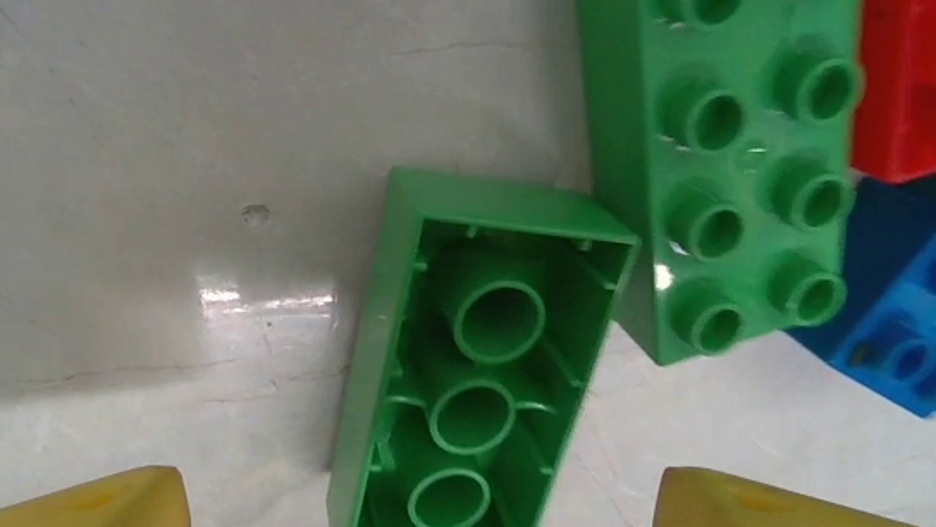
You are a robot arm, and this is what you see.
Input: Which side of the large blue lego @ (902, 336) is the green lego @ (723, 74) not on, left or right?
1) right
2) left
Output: 1) right
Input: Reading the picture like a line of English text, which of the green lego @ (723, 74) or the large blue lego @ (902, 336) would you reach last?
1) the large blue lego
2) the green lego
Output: 1) the large blue lego
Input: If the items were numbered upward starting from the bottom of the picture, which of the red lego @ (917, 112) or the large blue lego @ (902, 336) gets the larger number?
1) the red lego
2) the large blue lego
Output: 1) the red lego
